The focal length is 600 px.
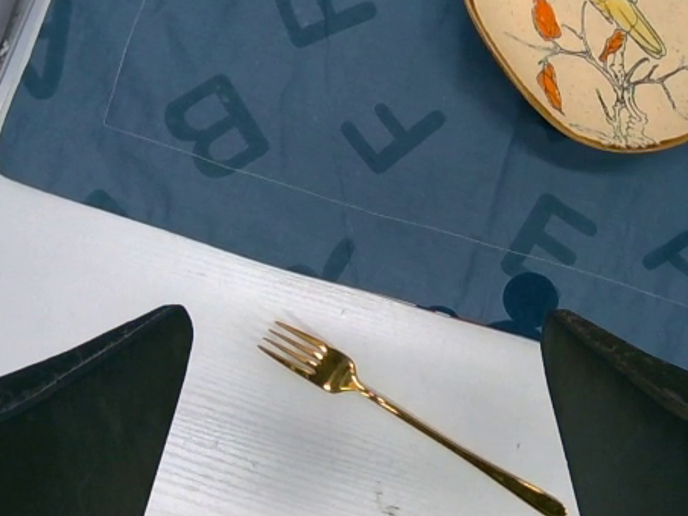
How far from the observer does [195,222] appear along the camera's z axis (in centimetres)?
35.2

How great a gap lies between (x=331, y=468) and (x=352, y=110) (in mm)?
212

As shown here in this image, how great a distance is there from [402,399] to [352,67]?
0.202 meters

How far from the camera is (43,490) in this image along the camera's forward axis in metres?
0.091

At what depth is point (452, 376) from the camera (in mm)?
355

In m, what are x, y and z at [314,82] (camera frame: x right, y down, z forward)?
(-0.017, -0.105, 0.359)

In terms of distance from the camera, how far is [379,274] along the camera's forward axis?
355mm

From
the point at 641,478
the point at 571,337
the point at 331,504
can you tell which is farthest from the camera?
the point at 331,504

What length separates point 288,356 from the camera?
1.150ft

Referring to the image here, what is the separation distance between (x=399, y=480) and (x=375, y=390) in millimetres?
55

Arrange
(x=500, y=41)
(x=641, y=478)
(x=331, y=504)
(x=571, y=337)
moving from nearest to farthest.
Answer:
(x=641, y=478) → (x=571, y=337) → (x=500, y=41) → (x=331, y=504)

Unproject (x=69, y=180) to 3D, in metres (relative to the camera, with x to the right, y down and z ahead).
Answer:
(-0.157, -0.045, 0.351)

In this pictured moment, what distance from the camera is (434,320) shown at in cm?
35.6

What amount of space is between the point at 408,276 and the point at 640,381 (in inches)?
10.39

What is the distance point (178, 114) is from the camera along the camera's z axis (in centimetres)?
35.5

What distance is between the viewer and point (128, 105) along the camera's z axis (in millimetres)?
353

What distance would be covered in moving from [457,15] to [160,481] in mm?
329

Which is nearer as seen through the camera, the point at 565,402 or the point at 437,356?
the point at 565,402

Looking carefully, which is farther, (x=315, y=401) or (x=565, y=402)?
(x=315, y=401)

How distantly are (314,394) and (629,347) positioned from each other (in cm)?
26.0

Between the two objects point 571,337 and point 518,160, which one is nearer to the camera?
point 571,337

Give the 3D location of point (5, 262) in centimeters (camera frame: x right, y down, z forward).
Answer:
(-19.1, 0.3, 34.8)

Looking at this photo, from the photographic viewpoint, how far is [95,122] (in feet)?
1.155
